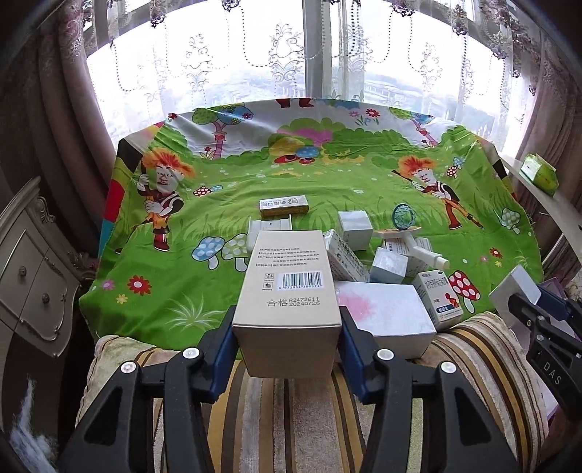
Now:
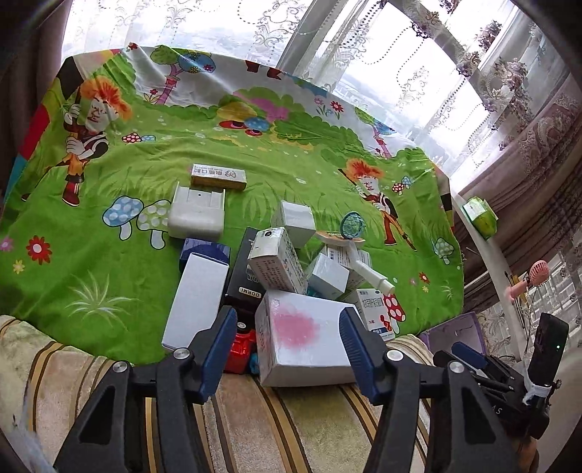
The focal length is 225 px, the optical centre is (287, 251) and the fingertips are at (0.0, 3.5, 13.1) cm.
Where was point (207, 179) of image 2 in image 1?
[273, 209]
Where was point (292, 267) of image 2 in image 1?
[348, 260]
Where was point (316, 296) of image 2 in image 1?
[375, 282]
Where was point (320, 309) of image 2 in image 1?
[378, 291]
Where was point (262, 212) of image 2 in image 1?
[328, 226]
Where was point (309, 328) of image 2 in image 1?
[366, 307]
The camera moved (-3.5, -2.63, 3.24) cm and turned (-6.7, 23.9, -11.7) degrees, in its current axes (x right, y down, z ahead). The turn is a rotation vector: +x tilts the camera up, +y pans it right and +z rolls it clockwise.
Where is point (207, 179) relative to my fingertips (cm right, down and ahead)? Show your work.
Same point in image 1: (273, 209)
Lens distortion: too large to triangulate
Depth ~ 27.6 cm
Right of the camera ~ -10.7 cm
Down from the camera ~ -9.7 cm
Offset = (right, down, depth) - fingertips = (-10.7, -9.7, 27.6) - (0.0, 3.5, 13.1) = (-10.7, -13.2, 14.5) cm
Between the fingers? no
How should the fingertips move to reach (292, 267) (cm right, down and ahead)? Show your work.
Same point in image 1: (348, 260)
Lens distortion: small
Corrected for the turn = (348, 260) rotated by (6.7, -23.9, 11.7) degrees = (253, 236)
Shift in x = 253 - 292 = -39 px
Pixels from centre = 253 - 287 = -34 px
Depth = (focal length * move right - pixels from centre * move ahead) / shift = (225 * (-3.5) - (-34) * 3.24) / (-39) = (-787.5 - (-110.16)) / (-39) = -677.34 / (-39) = 17.4 cm
Right of the camera = (x - centre x) * depth / focal length = (292 - 287) * 17.4 / 225 = 0.4 cm
Down from the camera = (y - centre y) * depth / focal length = (267 - 251) * 17.4 / 225 = 1.2 cm
Offset = (right, down, depth) - fingertips = (0.4, 1.2, 17.4) - (0.0, 3.5, 13.1) = (0.4, -2.3, 4.3) cm
Between the fingers? no
